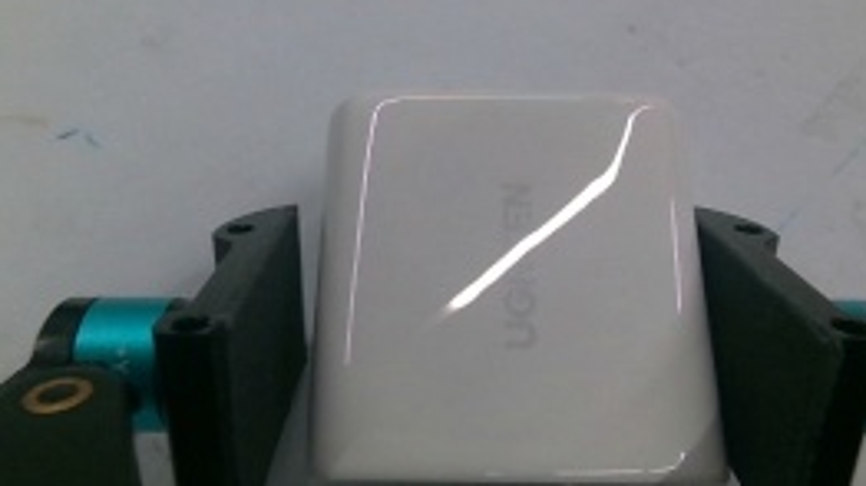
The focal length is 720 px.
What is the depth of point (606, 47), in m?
0.13
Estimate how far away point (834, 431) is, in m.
0.07
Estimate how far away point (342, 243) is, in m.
0.08
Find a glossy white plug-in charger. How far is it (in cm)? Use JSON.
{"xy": [517, 305], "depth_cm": 7.7}
